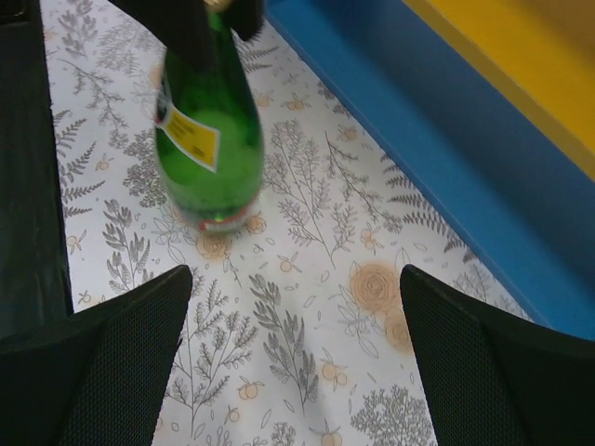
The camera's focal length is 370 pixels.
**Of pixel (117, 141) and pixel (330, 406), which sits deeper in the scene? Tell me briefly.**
Pixel (117, 141), I'd say.

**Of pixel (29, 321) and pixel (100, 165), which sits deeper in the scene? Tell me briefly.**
Pixel (100, 165), I'd say.

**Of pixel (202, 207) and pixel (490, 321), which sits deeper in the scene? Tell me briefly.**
Pixel (202, 207), I'd say.

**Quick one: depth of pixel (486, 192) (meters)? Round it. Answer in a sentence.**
The camera is 0.34 metres from pixel (486, 192).

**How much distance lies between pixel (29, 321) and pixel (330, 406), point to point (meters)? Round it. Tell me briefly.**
~0.24 metres

